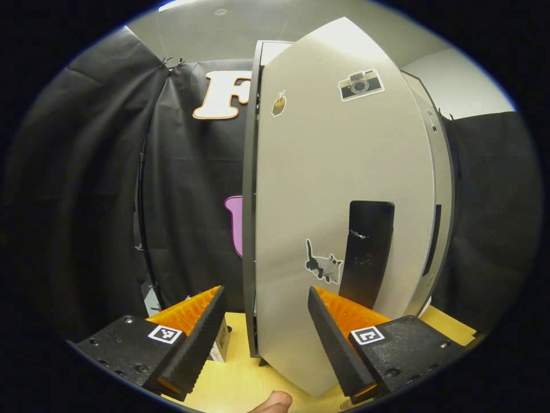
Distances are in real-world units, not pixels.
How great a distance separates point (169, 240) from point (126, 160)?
36.7 cm

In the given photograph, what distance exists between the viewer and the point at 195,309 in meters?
0.093

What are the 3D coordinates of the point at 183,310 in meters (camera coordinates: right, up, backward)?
(-0.058, -0.075, -0.088)

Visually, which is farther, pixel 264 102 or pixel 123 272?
pixel 123 272

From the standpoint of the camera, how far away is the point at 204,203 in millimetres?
632

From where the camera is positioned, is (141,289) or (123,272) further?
(141,289)

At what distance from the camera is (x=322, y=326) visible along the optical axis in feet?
0.296

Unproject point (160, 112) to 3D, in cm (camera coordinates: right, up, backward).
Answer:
(-45.1, 43.0, -53.6)

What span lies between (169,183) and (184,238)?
241 mm

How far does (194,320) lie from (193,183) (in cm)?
61.7

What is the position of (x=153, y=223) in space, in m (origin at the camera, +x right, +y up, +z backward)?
(-0.438, -0.070, -0.557)

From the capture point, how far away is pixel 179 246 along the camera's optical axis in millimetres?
622

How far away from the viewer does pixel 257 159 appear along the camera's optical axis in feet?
0.939

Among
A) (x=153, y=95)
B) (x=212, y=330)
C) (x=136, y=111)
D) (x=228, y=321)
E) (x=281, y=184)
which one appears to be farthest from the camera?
(x=228, y=321)

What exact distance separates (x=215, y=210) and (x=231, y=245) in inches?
6.33

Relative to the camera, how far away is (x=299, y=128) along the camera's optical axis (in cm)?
20.8

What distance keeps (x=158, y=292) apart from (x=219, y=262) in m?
0.320

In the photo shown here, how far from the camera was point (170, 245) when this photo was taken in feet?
1.934

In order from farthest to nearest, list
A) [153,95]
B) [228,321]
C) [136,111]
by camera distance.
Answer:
1. [228,321]
2. [153,95]
3. [136,111]

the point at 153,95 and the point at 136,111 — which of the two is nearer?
the point at 136,111

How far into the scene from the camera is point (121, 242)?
1.446 feet

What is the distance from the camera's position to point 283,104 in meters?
0.231

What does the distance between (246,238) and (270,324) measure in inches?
7.64
